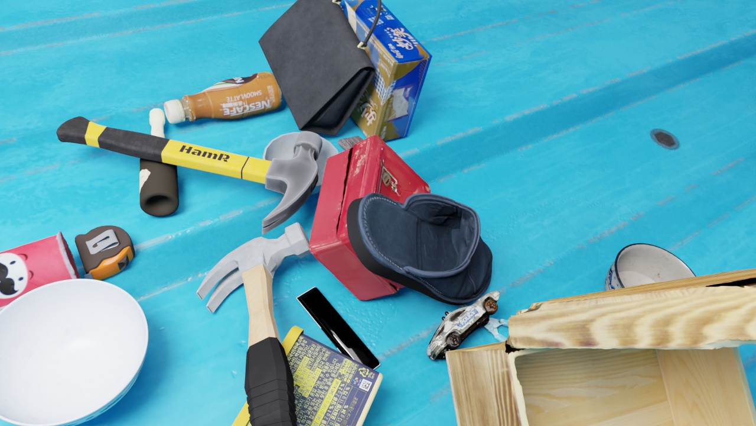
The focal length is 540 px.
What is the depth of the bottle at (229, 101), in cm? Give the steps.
Opposite edges: (164, 114), (279, 88)
True size ≈ 17.3 cm
Size in the image = sqrt((279 - 164)^2 + (114 - 88)^2) = 118 px
Depth = focal length * true size / size in the image = 540 * 17.3 / 118 = 79.2 cm
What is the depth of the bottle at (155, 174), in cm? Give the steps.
Opposite edges: (158, 108), (158, 217)
True size ≈ 14.5 cm
Size in the image = 217 - 108 = 109 px
Depth = focal length * true size / size in the image = 540 * 14.5 / 109 = 71.8 cm
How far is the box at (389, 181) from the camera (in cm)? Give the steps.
Opposite edges: (388, 145), (347, 288)
True size ≈ 17.9 cm
Size in the image = sqrt((388 - 347)^2 + (288 - 145)^2) = 149 px
Depth = focal length * true size / size in the image = 540 * 17.9 / 149 = 64.9 cm
